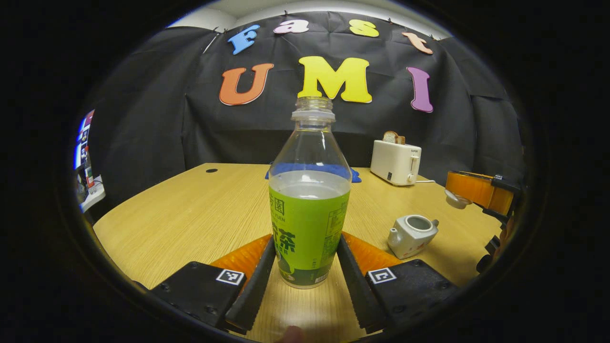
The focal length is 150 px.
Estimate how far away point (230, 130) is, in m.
0.63
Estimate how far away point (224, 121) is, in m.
0.62
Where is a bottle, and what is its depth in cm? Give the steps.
Location: (310, 174)
Edges: (269, 192), (349, 192)
Span in pixels = 349 - 269 = 80 px
Real span ≈ 5.4 cm
Distance = focal length × real span / span in pixels = 150 × 5.4 / 80 = 10.1 cm
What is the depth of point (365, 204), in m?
0.33
